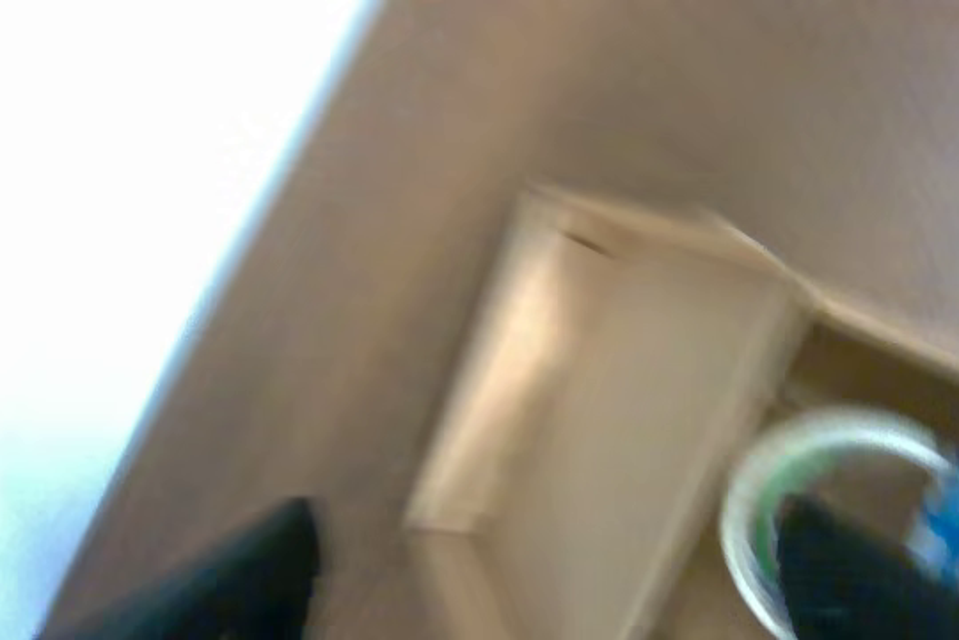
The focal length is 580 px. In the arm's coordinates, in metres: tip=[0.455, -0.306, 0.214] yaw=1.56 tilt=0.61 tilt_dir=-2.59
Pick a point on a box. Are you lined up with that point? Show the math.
Box: pixel (654, 338)
Spot straight below the gripper: (677, 428)
Error right in the picture ≈ -0.014 m
Error up in the picture ≈ 0.034 m
Picture right, in the arm's axes = (cos(yaw), sin(yaw)) = (cos(1.56), sin(1.56)) = (0.011, 1.000)
Picture up, in the arm's axes = (-sin(yaw), cos(yaw)) = (-1.000, 0.011)
Move = error right × picture right + error up × picture up = -0.014 × (0.011, 1.000) + 0.034 × (-1.000, 0.011) = (-0.034, -0.014) m
New position = tip + move = (0.455, -0.306) + (-0.034, -0.014) = (0.421, -0.320) m
Length of the move = √((-0.034)² + (-0.014)²) = 0.037 m
Lined up (within 0.02 m)? 0.037 ≥ 0.02, so no
